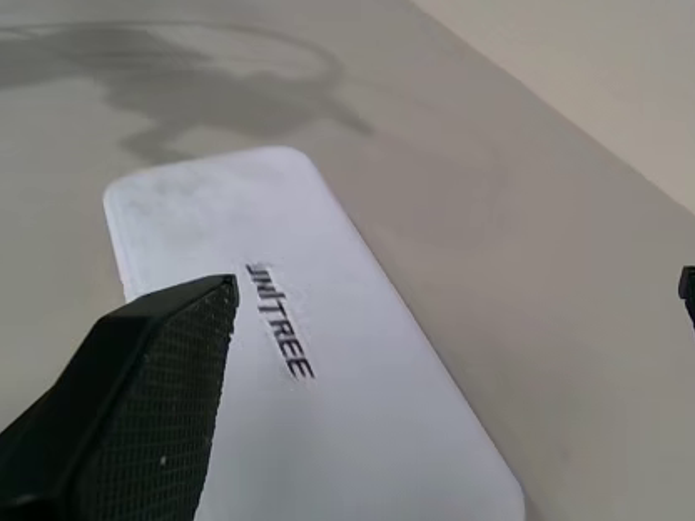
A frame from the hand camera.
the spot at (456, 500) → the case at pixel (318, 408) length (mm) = 46
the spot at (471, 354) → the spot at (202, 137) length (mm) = 201
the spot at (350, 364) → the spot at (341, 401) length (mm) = 14
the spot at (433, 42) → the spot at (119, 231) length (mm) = 310
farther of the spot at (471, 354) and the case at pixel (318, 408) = spot at (471, 354)
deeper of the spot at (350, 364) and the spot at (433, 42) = spot at (433, 42)
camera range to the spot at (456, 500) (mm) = 174
